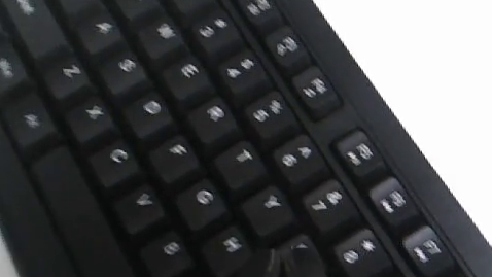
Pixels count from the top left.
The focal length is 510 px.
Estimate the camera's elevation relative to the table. It's 18.9cm up.
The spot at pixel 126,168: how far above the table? It's 1.5cm up.
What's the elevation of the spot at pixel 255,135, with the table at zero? Its height is 1.7cm.
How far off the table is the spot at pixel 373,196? It's 2.0cm up.
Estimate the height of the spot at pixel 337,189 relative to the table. It's 1.9cm up.
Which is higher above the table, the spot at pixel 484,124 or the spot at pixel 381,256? The spot at pixel 381,256 is higher.
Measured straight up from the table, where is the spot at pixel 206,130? It's 1.7cm up.
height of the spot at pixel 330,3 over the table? Its height is 0.0cm.
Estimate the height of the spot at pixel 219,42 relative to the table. Its height is 1.7cm.
